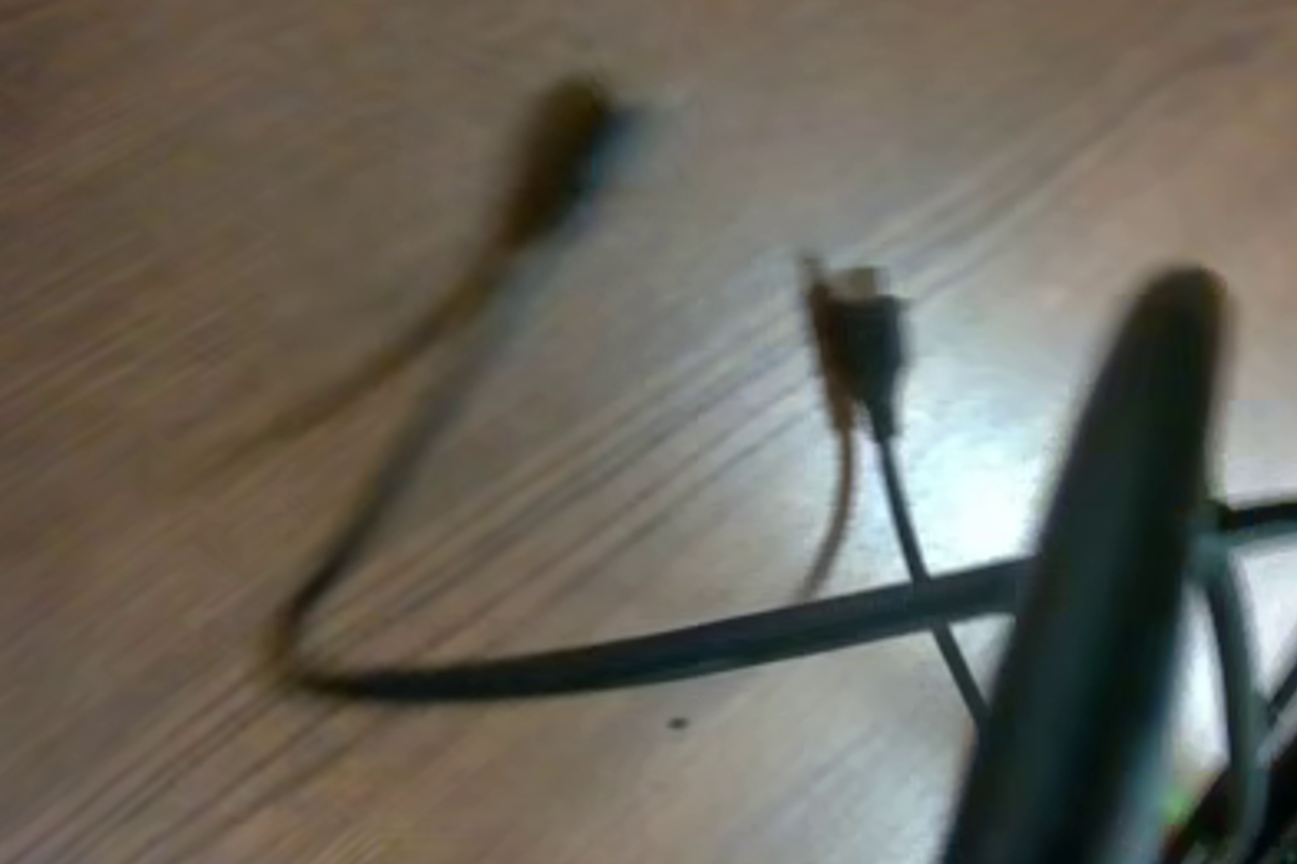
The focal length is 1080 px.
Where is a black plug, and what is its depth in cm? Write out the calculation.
Pixel: (858, 312)
Endpoints: (851, 268), (868, 420)
Size in pixels = sqrt((868 - 851)^2 + (420 - 268)^2) = 153 px
Actual size: about 4.6 cm
Depth = focal length * actual size / size in pixels = 1080 * 4.6 / 153 = 32.5 cm
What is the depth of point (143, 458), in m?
0.23
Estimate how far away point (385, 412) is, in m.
0.26
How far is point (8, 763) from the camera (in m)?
0.23
